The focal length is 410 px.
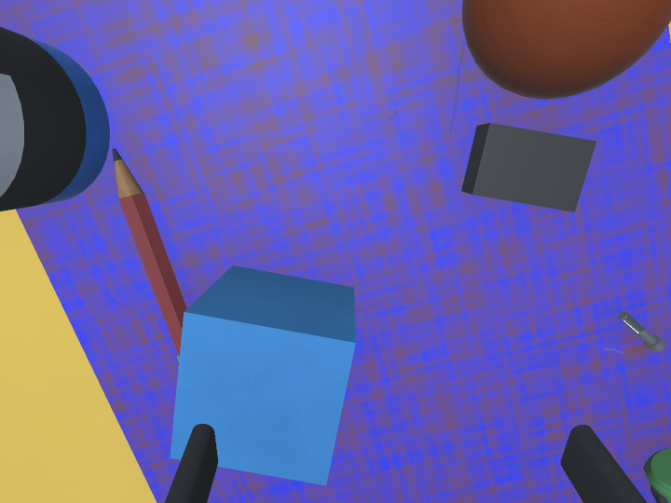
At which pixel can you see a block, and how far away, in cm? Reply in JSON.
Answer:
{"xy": [267, 372], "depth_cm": 12.5}

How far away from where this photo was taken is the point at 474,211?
16.3 cm

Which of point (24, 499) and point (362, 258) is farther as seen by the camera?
point (24, 499)

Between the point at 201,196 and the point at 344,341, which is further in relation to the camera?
the point at 201,196

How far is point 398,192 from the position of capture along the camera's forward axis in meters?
0.162

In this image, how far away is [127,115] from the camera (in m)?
0.159

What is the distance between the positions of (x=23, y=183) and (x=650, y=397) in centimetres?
25.6

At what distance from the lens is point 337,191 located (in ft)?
0.533

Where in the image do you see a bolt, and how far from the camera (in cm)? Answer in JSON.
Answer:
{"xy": [642, 333], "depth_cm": 16.7}

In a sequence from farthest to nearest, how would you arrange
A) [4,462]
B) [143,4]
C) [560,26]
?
[4,462] > [143,4] > [560,26]

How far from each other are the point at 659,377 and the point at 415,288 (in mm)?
114

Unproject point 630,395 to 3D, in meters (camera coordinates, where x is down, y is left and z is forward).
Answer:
(0.063, -0.130, 0.179)

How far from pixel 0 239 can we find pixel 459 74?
7.91 inches

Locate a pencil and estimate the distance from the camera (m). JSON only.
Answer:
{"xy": [150, 249], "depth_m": 0.160}

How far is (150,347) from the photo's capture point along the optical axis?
182 mm

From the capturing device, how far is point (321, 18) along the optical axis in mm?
148

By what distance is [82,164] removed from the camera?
0.491ft

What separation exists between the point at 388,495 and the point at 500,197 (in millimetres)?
149

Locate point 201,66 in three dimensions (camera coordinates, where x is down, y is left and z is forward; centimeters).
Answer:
(-7.0, 5.0, 15.3)

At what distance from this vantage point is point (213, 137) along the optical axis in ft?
0.523
